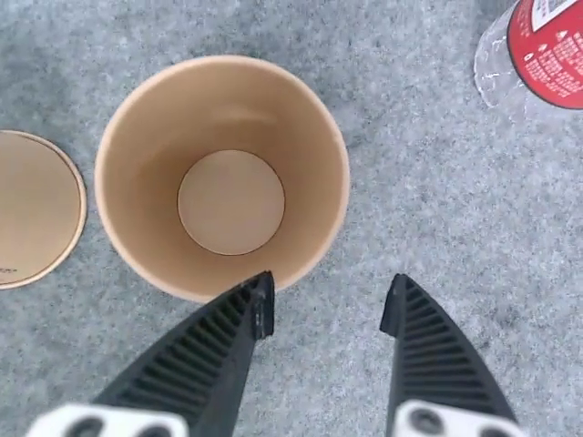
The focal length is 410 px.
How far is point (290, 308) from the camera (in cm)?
20.4
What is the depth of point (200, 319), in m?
0.103
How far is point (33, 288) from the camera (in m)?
0.195
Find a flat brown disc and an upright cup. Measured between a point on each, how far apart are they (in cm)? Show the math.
Flat brown disc: pixel (32, 208), depth ≈ 19.3 cm
Upright cup: pixel (224, 177), depth ≈ 20.1 cm
Offset across the image ≈ 8.9 cm
Depth offset = 20.1 − 19.3 = 0.8 cm
Total distance = √(offset across the image² + depth offset²) = √(8.9² + 0.8²) = 8.9 cm
